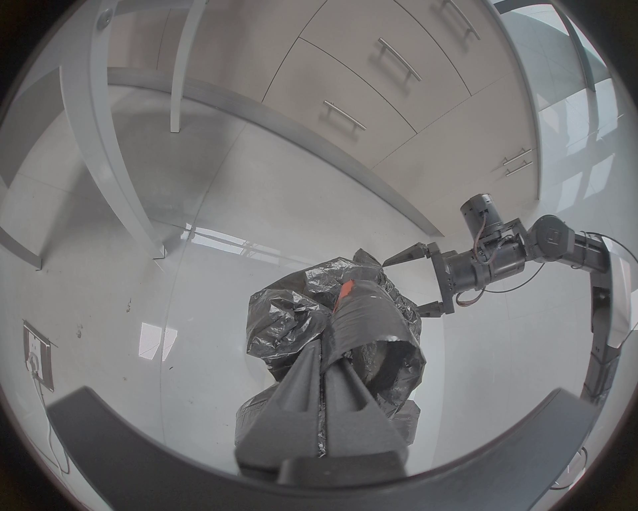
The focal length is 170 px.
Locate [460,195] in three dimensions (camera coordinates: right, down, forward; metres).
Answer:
(0.686, -0.287, 0.653)

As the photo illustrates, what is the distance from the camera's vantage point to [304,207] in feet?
1.70

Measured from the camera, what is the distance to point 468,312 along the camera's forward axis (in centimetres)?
75.4

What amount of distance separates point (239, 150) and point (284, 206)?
0.23 meters

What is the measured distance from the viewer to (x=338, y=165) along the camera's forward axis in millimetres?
683

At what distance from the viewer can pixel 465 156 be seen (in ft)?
1.53

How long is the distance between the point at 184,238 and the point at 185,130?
0.36 metres

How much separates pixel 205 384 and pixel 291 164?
64.9cm

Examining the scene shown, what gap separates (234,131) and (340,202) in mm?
450

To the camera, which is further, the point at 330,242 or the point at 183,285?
the point at 330,242

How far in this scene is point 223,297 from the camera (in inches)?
12.52

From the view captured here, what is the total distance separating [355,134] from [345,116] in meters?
0.08

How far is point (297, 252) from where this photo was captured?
0.45m

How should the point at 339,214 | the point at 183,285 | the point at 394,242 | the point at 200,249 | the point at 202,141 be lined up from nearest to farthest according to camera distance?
1. the point at 183,285
2. the point at 200,249
3. the point at 202,141
4. the point at 339,214
5. the point at 394,242

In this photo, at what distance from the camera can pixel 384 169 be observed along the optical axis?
60.6cm

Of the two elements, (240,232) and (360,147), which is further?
(360,147)

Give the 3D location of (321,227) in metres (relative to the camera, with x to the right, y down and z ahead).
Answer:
(0.009, -0.086, 0.529)

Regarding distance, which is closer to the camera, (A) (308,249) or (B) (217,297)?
(B) (217,297)

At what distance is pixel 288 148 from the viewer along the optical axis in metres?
0.56

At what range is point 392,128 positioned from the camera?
44.7cm

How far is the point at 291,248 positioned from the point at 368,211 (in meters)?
0.43

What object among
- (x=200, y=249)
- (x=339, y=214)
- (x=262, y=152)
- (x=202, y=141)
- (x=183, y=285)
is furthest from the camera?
(x=339, y=214)

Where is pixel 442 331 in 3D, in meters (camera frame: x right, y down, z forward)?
(0.755, 0.464, 0.844)
